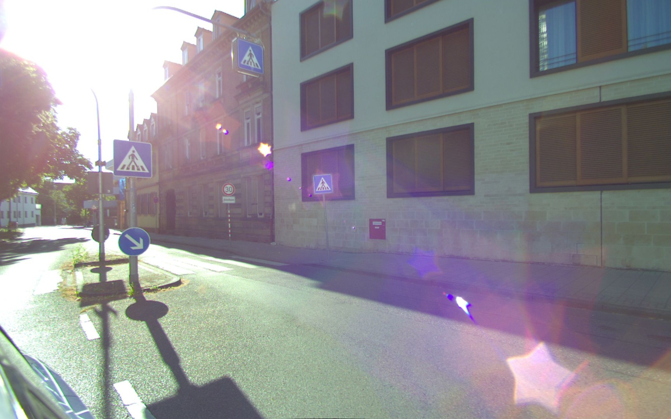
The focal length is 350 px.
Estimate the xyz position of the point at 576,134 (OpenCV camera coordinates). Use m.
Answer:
(6.19, -1.79, 8.75)

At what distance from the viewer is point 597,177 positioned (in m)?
8.51

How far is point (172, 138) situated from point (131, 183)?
14.5 metres

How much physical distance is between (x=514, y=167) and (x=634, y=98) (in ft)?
9.42

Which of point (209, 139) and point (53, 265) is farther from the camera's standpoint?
point (209, 139)

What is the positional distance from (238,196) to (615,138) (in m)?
16.3

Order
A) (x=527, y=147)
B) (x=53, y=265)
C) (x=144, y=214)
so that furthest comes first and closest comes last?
(x=144, y=214) → (x=53, y=265) → (x=527, y=147)

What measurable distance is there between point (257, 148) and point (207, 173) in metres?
6.14

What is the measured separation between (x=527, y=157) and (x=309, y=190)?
8.63m

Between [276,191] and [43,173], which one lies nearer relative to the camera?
[276,191]

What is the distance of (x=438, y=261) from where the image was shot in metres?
9.66

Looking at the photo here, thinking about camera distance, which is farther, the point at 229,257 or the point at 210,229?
the point at 210,229

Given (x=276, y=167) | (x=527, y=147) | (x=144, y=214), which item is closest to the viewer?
(x=527, y=147)

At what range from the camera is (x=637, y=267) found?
7.83m

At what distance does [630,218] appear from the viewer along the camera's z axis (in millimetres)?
8007

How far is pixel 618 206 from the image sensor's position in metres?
8.13

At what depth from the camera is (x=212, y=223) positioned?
22.0 m

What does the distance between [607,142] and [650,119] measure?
89 cm

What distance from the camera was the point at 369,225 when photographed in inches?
503

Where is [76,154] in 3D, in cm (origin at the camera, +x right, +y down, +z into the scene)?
(-2623, -537, 3607)

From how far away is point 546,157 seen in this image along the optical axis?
919 centimetres

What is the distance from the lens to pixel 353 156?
1322cm

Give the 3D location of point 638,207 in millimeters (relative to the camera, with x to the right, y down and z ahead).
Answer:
(6984, -13, 7906)
